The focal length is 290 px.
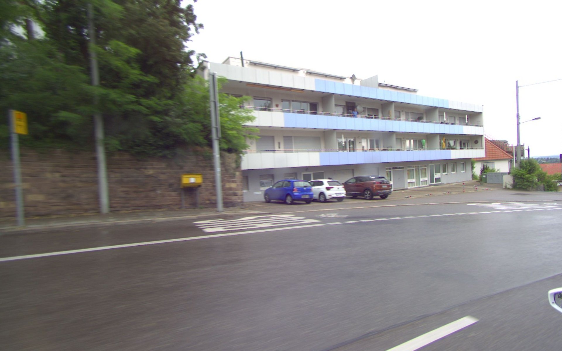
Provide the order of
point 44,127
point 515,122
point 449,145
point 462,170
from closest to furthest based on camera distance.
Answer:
point 44,127, point 515,122, point 449,145, point 462,170

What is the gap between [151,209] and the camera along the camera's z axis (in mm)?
10830

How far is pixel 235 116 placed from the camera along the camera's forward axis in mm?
14635

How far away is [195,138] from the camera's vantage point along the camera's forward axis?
1315 cm

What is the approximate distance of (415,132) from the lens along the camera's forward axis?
1239 inches

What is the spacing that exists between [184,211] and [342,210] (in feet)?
20.8

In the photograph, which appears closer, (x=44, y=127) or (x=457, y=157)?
(x=44, y=127)

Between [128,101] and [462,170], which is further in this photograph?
[462,170]

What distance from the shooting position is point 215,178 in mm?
11446

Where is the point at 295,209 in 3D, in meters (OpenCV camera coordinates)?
(0.56, 1.34, 12.64)

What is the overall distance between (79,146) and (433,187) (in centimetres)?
2854

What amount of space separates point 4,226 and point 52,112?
4.64 metres

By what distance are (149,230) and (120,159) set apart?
3016 millimetres

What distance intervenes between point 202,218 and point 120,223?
8.14 feet

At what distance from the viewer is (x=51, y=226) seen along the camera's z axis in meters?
8.24

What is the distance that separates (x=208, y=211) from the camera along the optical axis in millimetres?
10833

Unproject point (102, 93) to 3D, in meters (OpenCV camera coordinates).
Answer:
(-6.27, -2.82, 10.02)

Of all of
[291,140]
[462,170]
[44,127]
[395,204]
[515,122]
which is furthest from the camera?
[462,170]

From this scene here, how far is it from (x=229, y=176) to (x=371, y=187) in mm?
9984

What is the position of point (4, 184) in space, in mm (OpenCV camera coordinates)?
(-9379, 226, 9692)

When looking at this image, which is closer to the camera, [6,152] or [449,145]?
[6,152]

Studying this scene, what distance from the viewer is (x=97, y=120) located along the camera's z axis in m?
10.6

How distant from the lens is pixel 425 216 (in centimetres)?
1071
